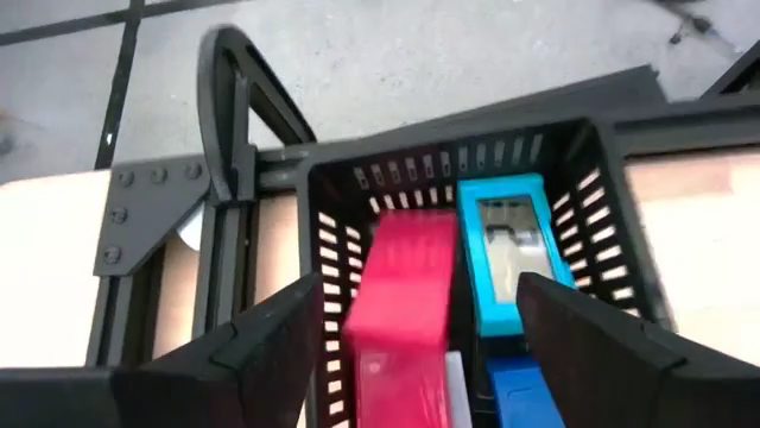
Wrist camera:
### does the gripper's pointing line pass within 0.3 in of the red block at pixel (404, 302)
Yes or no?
no

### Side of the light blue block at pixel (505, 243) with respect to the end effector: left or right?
right

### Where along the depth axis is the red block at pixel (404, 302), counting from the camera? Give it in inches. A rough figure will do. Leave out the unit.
5

